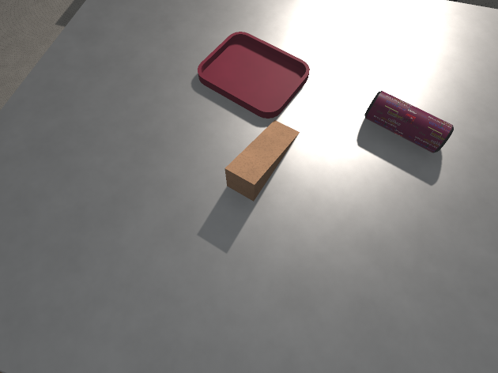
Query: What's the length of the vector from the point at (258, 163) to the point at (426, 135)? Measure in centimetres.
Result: 28 centimeters.
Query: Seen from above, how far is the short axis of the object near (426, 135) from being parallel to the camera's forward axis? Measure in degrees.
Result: 35 degrees.
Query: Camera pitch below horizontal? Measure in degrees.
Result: 64 degrees.
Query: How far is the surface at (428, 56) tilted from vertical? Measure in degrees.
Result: 90 degrees.
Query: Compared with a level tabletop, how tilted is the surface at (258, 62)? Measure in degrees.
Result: 0 degrees.
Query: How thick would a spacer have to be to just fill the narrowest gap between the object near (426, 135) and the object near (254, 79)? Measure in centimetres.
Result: 13 centimeters.
